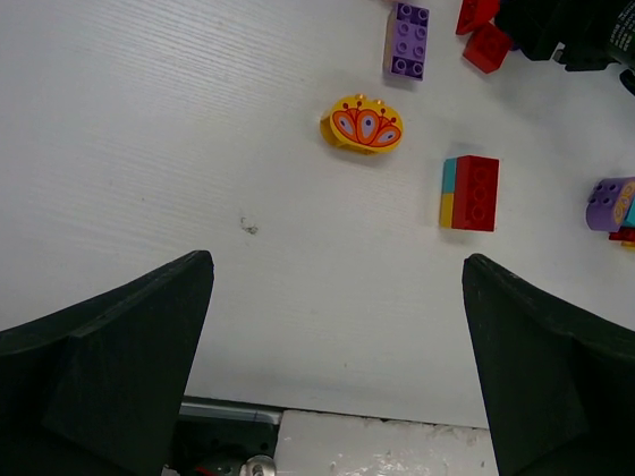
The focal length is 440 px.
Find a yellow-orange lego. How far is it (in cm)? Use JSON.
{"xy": [361, 125], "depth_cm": 35.0}
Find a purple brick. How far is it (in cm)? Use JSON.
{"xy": [612, 195], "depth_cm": 44.4}
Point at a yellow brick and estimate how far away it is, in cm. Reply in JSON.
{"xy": [447, 198], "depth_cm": 39.6}
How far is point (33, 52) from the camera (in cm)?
30.5
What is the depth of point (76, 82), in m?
0.314
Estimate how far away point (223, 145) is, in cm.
34.7
